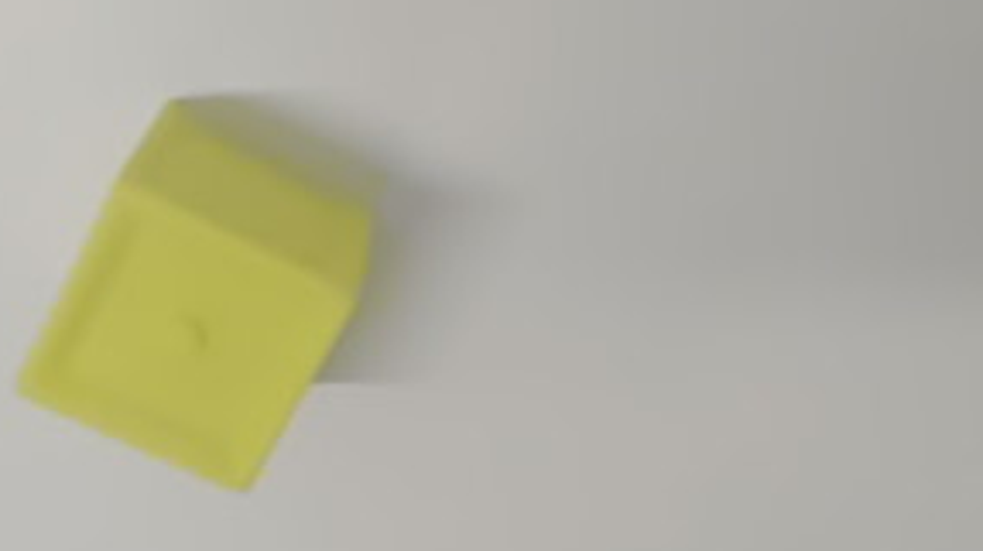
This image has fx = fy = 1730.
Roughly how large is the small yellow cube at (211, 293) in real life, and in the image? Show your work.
Physical span ≈ 7.4 cm
Endpoints: (136, 446), (278, 161)
Apparent span = sqrt((278 - 136)^2 + (446 - 161)^2) = 318 px
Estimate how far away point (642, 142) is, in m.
0.407
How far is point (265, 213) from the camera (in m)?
0.376
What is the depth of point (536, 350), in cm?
42.4
